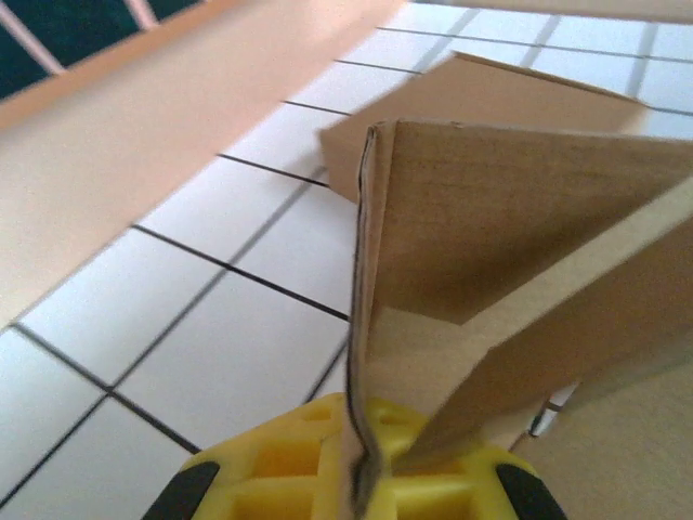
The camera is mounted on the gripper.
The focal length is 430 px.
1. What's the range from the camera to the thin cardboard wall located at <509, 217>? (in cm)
about 7.3cm
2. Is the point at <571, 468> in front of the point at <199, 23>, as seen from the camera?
yes
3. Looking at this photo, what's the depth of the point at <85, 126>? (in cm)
about 27.2cm
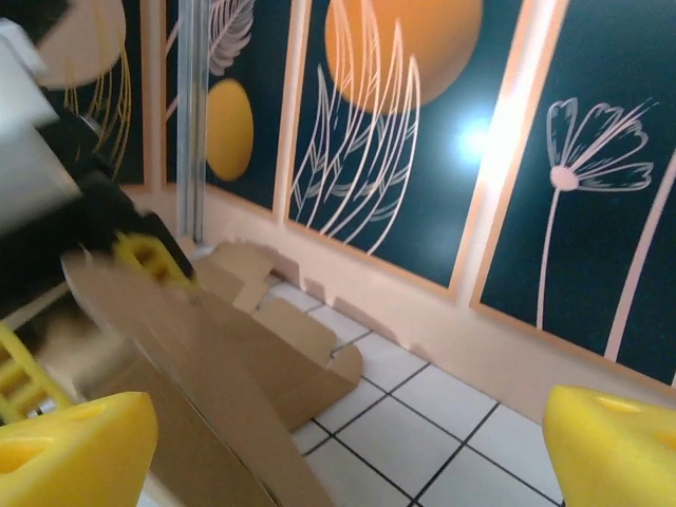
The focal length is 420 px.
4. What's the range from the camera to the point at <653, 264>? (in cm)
about 38.4cm
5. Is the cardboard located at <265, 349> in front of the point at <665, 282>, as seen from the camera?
no
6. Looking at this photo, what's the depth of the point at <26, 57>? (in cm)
about 13.1cm
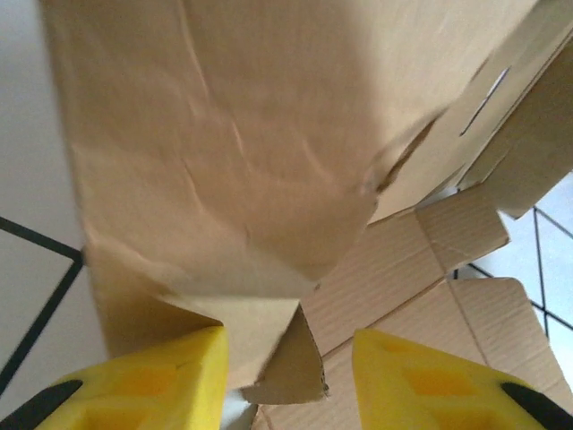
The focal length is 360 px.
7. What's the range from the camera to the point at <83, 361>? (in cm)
about 12.0cm
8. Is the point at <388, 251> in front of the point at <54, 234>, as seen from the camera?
no
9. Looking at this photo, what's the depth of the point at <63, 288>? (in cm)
about 12.5cm
